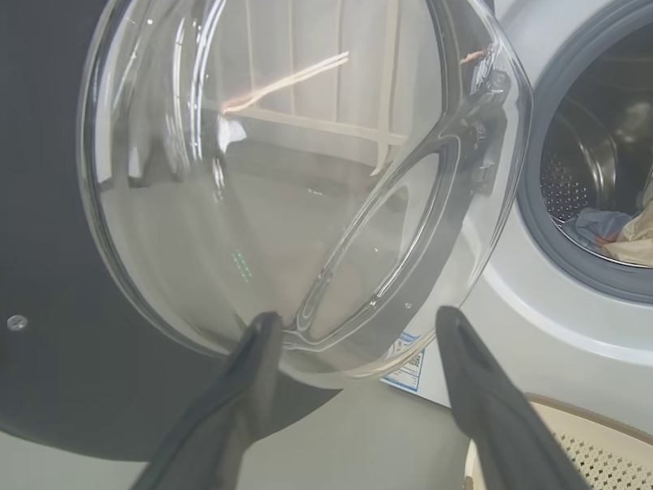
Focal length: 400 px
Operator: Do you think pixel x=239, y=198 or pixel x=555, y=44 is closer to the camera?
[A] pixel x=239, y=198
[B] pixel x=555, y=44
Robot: [A] pixel x=239, y=198
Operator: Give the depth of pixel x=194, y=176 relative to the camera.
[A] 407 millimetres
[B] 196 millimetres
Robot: [B] 196 millimetres
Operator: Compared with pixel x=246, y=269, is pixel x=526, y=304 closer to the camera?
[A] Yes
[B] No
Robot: [B] No
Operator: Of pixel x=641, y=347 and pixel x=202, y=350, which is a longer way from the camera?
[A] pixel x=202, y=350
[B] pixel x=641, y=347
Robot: [B] pixel x=641, y=347
